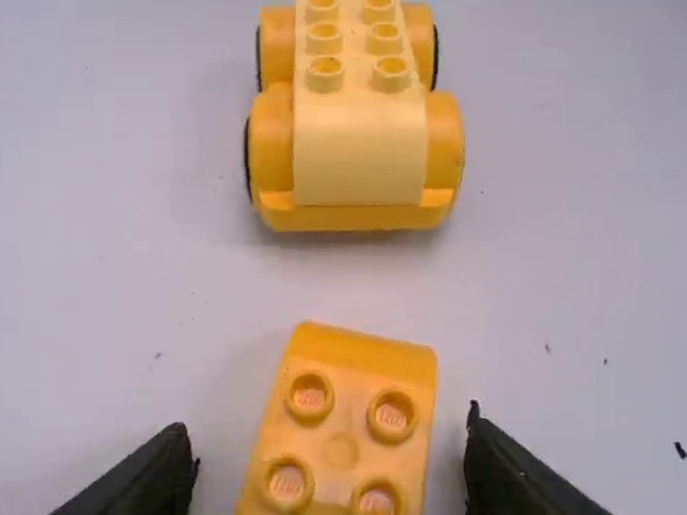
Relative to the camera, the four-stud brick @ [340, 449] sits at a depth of 8.2cm.
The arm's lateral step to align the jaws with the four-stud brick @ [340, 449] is 0.2cm to the right.
